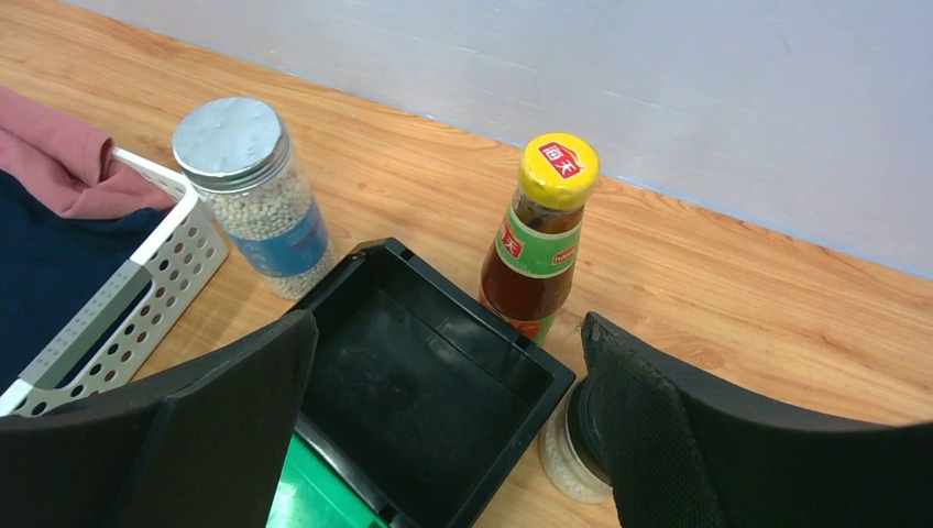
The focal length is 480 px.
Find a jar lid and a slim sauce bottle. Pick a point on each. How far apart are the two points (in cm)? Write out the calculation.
Jar lid: at (558, 175), depth ≈ 18.7 cm
Slim sauce bottle: at (526, 279), depth ≈ 24.0 cm
Difference across the image ≈ 4.4 cm
Depth difference = 24.0 - 18.7 = 5.3 cm
Straight-line distance = sqrt(difference across the image^2 + depth difference^2) = sqrt(4.4^2 + 5.3^2) = 6.9 cm
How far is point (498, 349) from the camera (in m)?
0.286
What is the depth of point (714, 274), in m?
0.384
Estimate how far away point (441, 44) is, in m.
0.386
